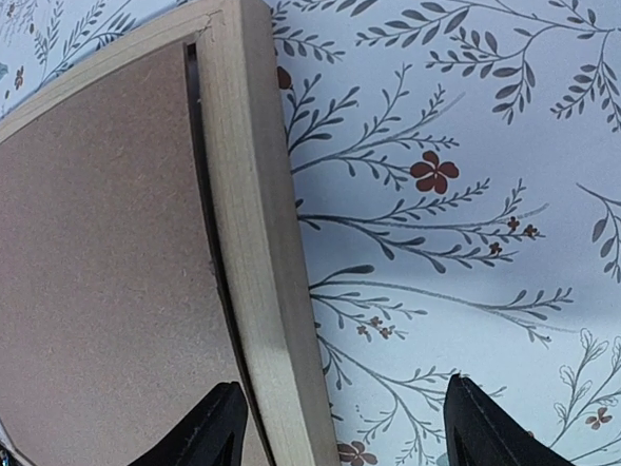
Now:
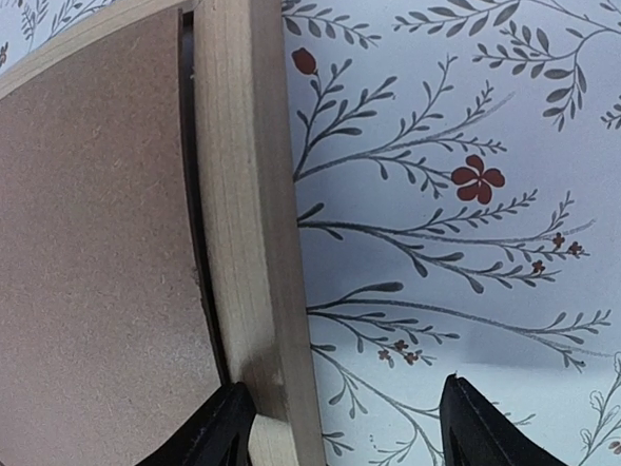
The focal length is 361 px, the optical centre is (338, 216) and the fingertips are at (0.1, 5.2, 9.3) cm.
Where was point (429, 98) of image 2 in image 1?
[388, 103]
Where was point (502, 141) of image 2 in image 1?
[454, 137]
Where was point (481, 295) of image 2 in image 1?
[443, 275]
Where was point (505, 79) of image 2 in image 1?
[456, 81]
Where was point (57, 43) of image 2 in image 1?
[76, 73]
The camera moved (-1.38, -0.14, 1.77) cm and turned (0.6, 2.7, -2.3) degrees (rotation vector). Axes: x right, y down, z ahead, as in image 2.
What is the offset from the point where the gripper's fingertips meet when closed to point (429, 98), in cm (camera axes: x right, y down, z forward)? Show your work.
Same point in image 1: (388, 103)
Lens distortion: small
Without the rotation = (388, 103) rotated by (-0.6, -2.7, 2.3) degrees = (375, 109)
Parallax in x = 375 - 429 = -54 px
Pixels from centre = 375 - 338 = 37 px
Depth = (focal length × move right - pixels from centre × move ahead) / parallax = (361 × (-1.38) - 37 × 1.77) / (-54) = (-498.18 - 65.49) / (-54) = -563.67 / (-54) = 10.4 cm
Right of the camera ≈ 2.8 cm
Down from the camera ≈ -3.6 cm
From the fingertips = (right, down, depth) - fingertips = (2.8, -3.6, 10.4) - (0.1, 5.2, 9.3) = (2.7, -8.8, 1.1) cm
If I closed now, would that point be between the fingertips? no
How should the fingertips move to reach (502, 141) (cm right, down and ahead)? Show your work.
Same point in image 1: (454, 137)
Lens distortion: too large to triangulate
Depth by eye ≈ 9.6 cm
Right of the camera ≈ 4.8 cm
Down from the camera ≈ -2.2 cm
From the fingertips = (right, down, depth) - fingertips = (4.8, -2.2, 9.6) - (0.1, 5.2, 9.3) = (4.7, -7.4, 0.3) cm
If I closed now, would that point be between the fingertips? no
